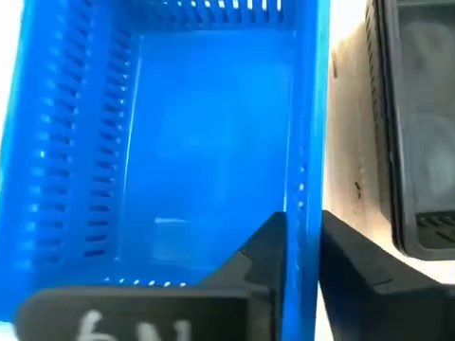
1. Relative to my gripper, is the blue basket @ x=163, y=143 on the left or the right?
Left, that's it.
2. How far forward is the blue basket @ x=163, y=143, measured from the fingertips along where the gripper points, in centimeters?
The blue basket @ x=163, y=143 is 7.3 centimeters ahead.
